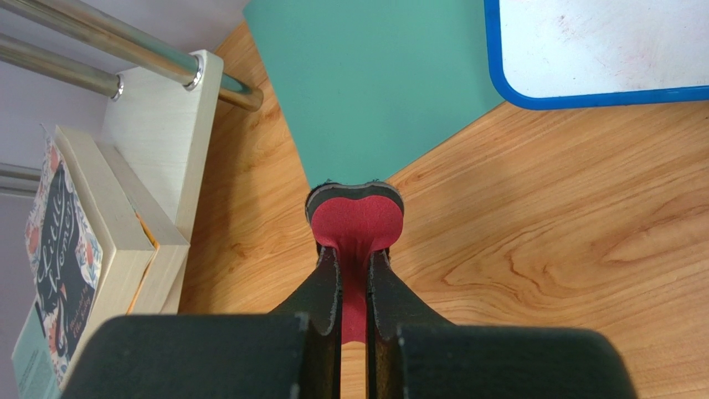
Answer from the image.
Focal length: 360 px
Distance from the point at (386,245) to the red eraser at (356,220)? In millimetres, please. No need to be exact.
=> ~14 millimetres
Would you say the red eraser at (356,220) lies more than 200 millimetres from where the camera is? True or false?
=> false
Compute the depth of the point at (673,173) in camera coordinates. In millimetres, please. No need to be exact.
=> ~164 millimetres
